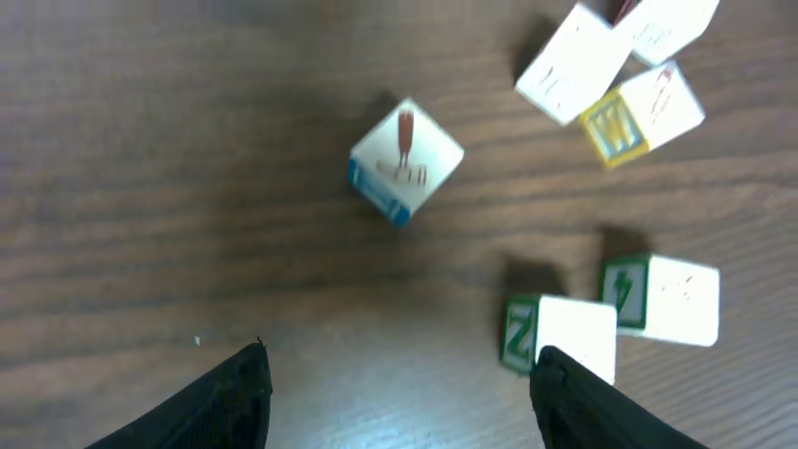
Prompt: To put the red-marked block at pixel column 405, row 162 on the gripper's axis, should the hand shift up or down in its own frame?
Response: up

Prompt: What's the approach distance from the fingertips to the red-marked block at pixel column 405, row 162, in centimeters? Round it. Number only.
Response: 7

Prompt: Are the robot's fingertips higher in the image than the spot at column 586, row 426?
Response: yes

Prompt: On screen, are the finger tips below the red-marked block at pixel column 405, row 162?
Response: yes

